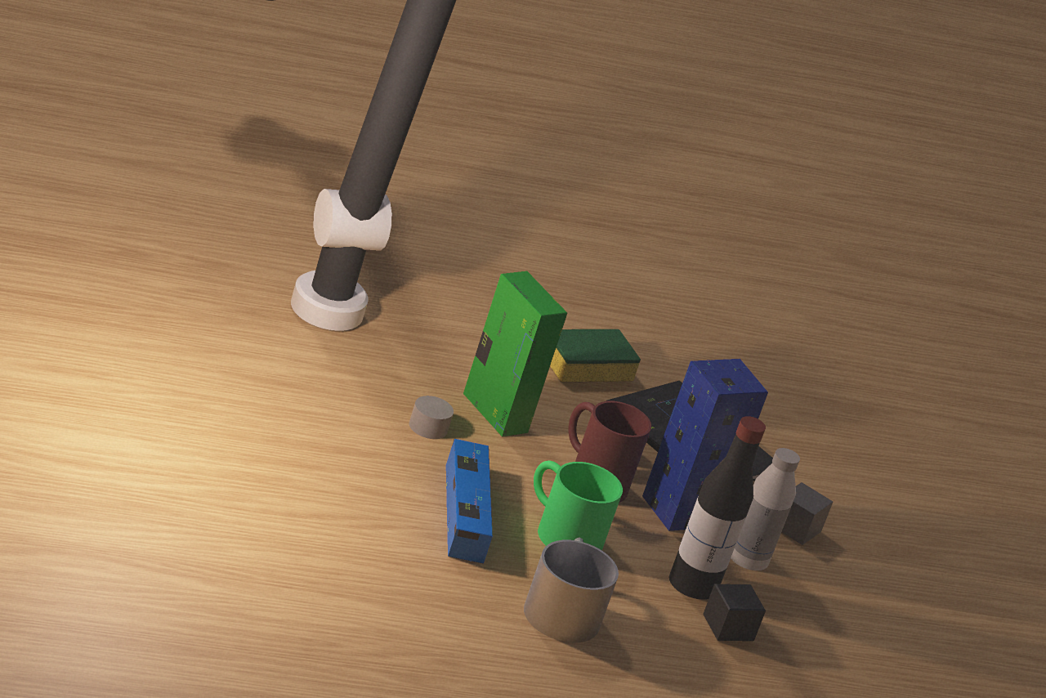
Determine the distance from the mug at (570,591) to point (672,401). Answer in a sentence.
Answer:
It's about 0.56 meters.
Determine the distance from point (721,433) to the box at (468,501). Answer in a sentence.
Answer:
It's about 0.31 meters.
Determine the distance from the sponge at (594,356) to point (315,310). Answer in a sentence.
Answer:
It's about 0.36 meters.
Determine the distance from the bottle at (767,512) to point (353,51). Answer in a sentence.
Answer:
It's about 1.21 meters.
Determine the distance from point (342,100) to point (860,166). Answer in a sentence.
Answer:
It's about 0.81 meters.
Need depth of point (754,430) from the camera. Tell me briefly.
Answer:
Roughly 3.62 meters.
Work out how far the bottle at (767,512) is from the camera's viewpoint. Tell me briefly.
Answer:
3.76 meters.
Say the depth of the box at (468,501). Answer in a sentence.
Answer:
The depth is 3.69 meters.
